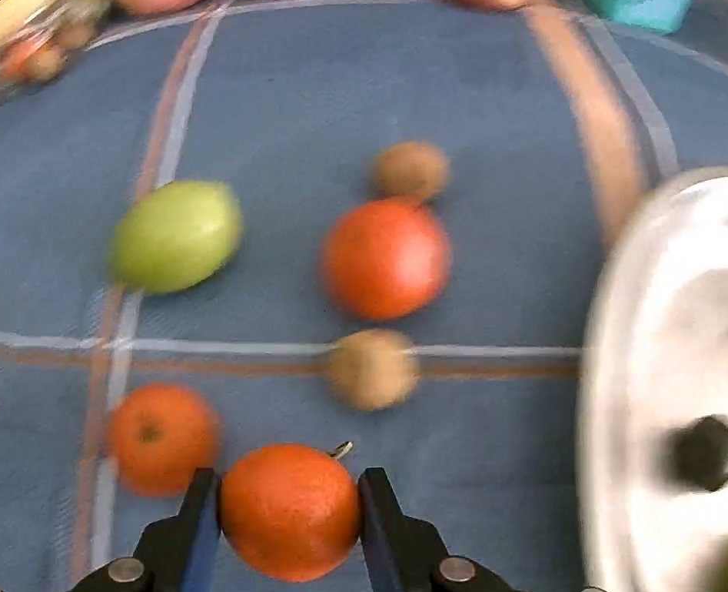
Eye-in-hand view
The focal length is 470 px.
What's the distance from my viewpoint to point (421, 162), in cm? The depth is 16.6 centimetres.
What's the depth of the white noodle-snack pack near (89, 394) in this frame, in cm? I can't tell, because I don't see any white noodle-snack pack.
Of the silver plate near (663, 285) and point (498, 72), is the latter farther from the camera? yes
